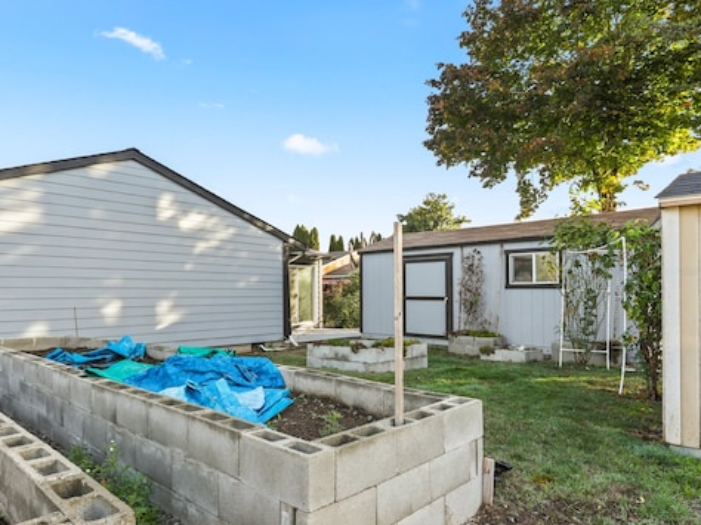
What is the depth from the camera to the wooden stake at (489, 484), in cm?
300.2
